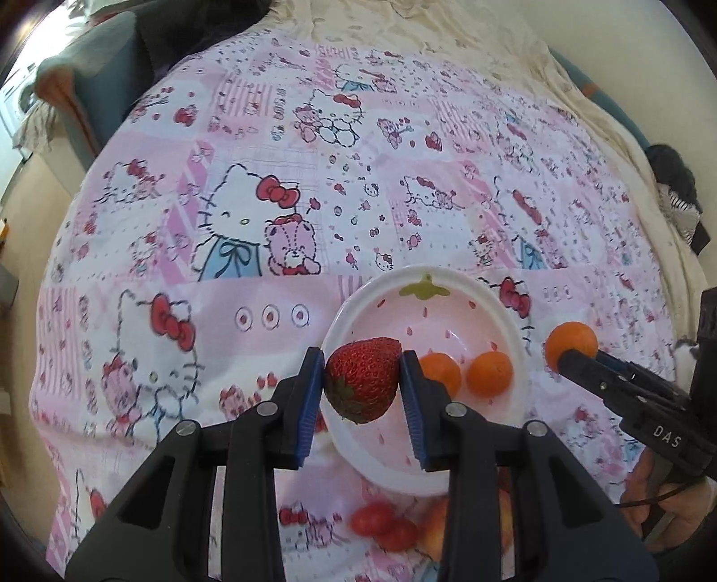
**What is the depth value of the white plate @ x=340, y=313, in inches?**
Estimated at 8.1 in.

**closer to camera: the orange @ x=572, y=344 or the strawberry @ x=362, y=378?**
The strawberry sits closer.

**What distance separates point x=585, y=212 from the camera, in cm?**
Depth: 36.6 cm.

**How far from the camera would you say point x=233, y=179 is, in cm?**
Somewhere near 23.9 cm.

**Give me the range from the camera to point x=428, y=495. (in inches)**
Roughly 6.5 in.

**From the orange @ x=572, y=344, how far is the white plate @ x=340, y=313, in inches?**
About 6.7 in, straight-line.

